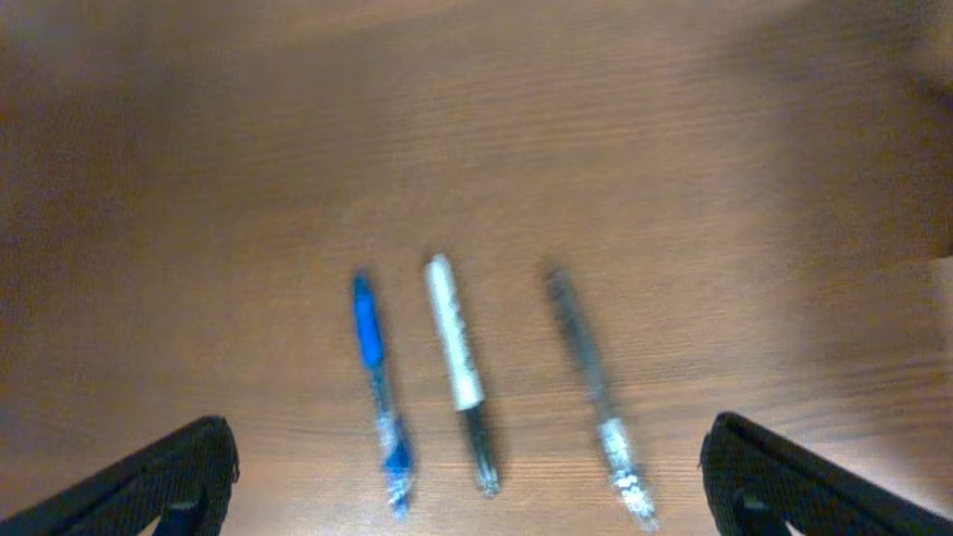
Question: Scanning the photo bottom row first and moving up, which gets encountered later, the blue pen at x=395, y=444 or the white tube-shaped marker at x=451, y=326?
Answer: The white tube-shaped marker.

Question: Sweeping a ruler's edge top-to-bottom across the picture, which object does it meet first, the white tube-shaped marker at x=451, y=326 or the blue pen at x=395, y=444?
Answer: The white tube-shaped marker.

